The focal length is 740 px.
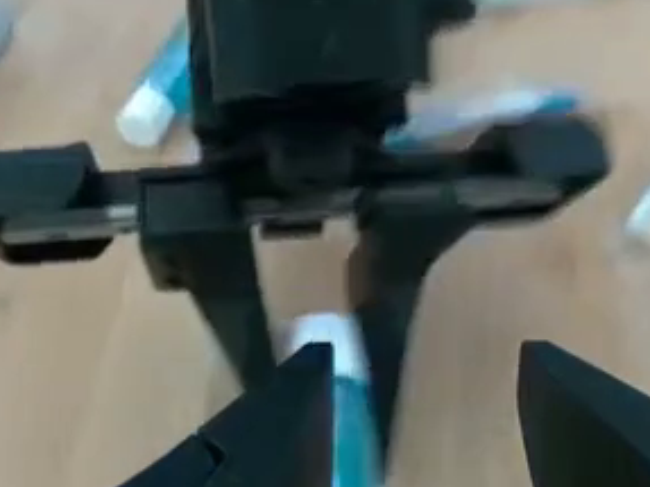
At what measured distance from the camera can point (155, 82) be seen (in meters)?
0.36

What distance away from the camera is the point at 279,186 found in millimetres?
205

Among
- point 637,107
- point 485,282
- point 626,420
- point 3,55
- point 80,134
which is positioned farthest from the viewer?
point 3,55

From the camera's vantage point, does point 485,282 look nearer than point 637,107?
Yes

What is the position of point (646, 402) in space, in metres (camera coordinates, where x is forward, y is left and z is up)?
(0.082, -0.037, -0.018)

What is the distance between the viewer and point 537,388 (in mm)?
96

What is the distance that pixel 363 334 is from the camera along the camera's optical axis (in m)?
0.20

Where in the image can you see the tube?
(347,470)

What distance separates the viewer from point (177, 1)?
17.62 inches

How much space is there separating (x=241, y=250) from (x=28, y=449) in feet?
0.44

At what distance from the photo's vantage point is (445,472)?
242 millimetres

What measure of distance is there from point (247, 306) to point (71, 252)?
0.231ft

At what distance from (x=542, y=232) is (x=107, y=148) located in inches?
8.40

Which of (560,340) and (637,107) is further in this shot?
(637,107)

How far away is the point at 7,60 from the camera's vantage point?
429mm

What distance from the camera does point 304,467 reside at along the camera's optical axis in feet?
0.26

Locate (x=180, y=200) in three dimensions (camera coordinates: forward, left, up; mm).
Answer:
(194, 38, 11)

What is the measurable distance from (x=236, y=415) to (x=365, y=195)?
136mm
